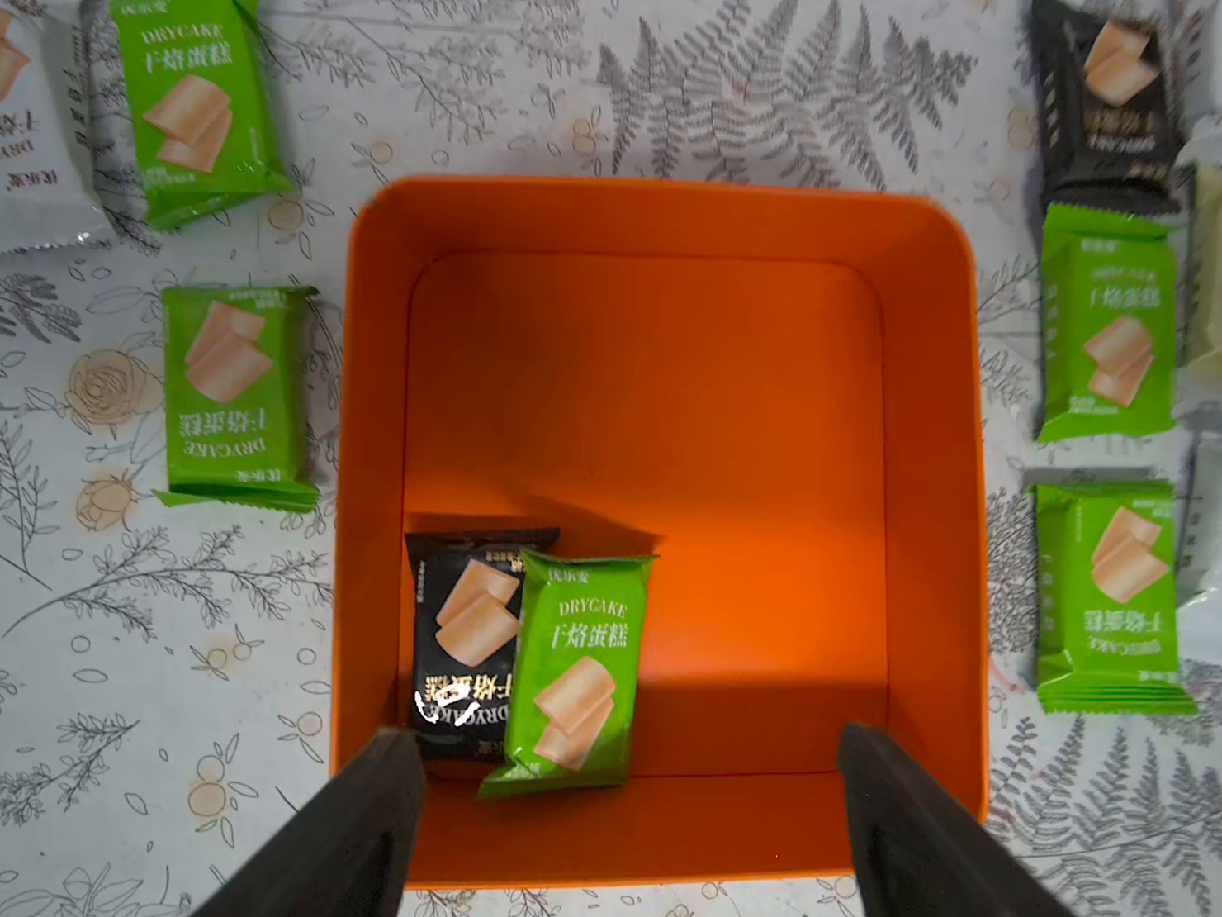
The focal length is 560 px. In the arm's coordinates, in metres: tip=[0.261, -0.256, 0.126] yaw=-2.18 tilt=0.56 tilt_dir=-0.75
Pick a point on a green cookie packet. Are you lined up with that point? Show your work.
Green cookie packet: at (584, 601)
Going straight down, the gripper lands at: (595, 625)
Gap right in the image ≈ -0.004 m
Gap up in the image ≈ 0.007 m
Image right, in the arm's axes = (cos(yaw), sin(yaw)) = (cos(-2.18), sin(-2.18)) = (-0.572, -0.820)
Image up, in the arm's axes = (-sin(yaw), cos(yaw)) = (0.820, -0.572)
Move = gap right × image right + gap up × image up = -0.004 × (-0.572, -0.820) + 0.007 × (0.820, -0.572) = (0.008, -0.001) m
New position = tip + move = (0.261, -0.256) + (0.008, -0.001) = (0.269, -0.257) m
Distance to move = √(0.008² + (-0.001)²) = 0.008 m
Lined up (within 0.02 m)? 0.008 < 0.02, so yes
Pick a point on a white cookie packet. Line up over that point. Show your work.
White cookie packet: at (6, 54)
Going straight down, the gripper lands at: (595, 625)
Gap right in the image ≈ -0.205 m
Gap up in the image ≈ 0.186 m
Image right, in the arm's axes = (cos(yaw), sin(yaw)) = (cos(-2.18), sin(-2.18)) = (-0.572, -0.820)
Image up, in the arm's axes = (-sin(yaw), cos(yaw)) = (0.820, -0.572)
Move = gap right × image right + gap up × image up = -0.205 × (-0.572, -0.820) + 0.186 × (0.820, -0.572) = (0.270, 0.062) m
New position = tip + move = (0.261, -0.256) + (0.270, 0.062) = (0.531, -0.194) m
Distance to move = √(0.270² + 0.062²) = 0.277 m
Lined up to begin with (within 0.02 m)? 0.277 ≥ 0.02, so no
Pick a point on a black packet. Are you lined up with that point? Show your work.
Black packet: at (462, 694)
Going straight down, the gripper lands at: (595, 625)
Gap right in the image ≈ -0.046 m
Gap up in the image ≈ -0.023 m
Image right, in the arm's axes = (cos(yaw), sin(yaw)) = (cos(-2.18), sin(-2.18)) = (-0.572, -0.820)
Image up, in the arm's axes = (-sin(yaw), cos(yaw)) = (0.820, -0.572)
Move = gap right × image right + gap up × image up = -0.046 × (-0.572, -0.820) + (-0.023) × (0.820, -0.572) = (0.007, 0.051) m
New position = tip + move = (0.261, -0.256) + (0.007, 0.051) = (0.268, -0.205) m
Distance to move = √(0.007² + 0.051²) = 0.051 m
Lined up (within 0.02 m)? 0.051 ≥ 0.02, so no
